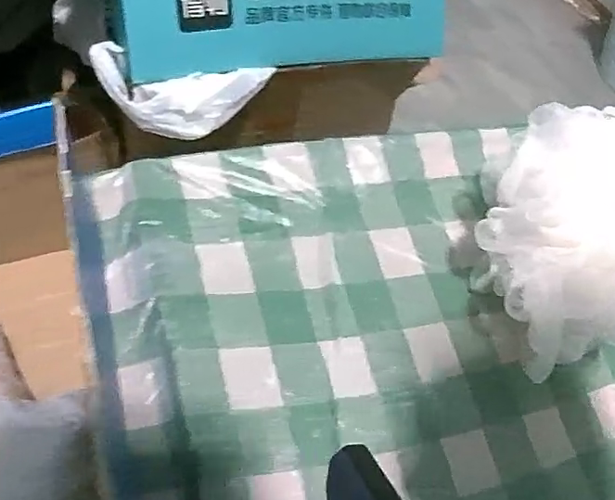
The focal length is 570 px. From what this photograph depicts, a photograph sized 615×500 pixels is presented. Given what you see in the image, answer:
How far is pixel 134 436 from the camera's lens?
256 mm

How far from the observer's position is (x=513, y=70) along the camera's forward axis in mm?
1208

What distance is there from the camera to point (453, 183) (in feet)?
1.320

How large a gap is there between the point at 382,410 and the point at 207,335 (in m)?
0.103

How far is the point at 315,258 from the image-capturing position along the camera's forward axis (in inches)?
13.62

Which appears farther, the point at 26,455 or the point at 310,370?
the point at 310,370

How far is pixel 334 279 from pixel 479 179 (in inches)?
5.91

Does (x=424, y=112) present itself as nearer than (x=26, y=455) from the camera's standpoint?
No

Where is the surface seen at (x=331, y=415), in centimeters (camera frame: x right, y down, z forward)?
(1.5, 8.5, 28.9)

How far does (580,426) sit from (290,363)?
0.634 feet

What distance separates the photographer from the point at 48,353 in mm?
280

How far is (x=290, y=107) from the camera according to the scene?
1.982 feet

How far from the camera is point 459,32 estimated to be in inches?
50.23

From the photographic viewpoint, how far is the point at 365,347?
0.319 metres

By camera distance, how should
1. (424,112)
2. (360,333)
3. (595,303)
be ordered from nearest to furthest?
(595,303), (360,333), (424,112)

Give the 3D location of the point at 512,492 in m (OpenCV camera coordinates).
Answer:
(0.123, 0.128, 0.285)

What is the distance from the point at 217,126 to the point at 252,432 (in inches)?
13.46

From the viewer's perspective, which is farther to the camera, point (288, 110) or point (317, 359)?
point (288, 110)

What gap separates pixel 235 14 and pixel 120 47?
0.114 metres

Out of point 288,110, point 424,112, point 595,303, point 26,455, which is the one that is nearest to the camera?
point 26,455

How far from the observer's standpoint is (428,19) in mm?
577

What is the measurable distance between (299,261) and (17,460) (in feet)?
0.691

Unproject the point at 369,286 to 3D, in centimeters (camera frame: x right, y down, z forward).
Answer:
(3.8, 2.1, 34.4)
